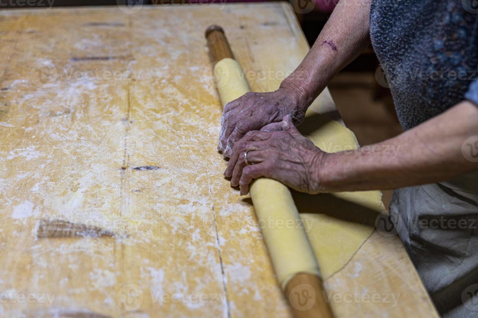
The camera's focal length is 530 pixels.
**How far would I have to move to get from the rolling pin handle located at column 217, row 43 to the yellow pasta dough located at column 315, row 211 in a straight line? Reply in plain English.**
roughly 19.7in

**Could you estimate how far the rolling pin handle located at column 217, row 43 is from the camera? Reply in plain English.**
I'd estimate 46.9in.

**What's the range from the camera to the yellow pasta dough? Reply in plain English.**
Estimated at 34.5in.

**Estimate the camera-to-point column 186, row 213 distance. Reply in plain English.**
Around 33.9in.

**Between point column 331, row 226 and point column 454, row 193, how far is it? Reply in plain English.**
Straight line: 10.4in.

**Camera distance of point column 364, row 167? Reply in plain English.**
About 30.7in.

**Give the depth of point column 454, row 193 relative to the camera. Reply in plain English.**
Estimated at 37.5in.

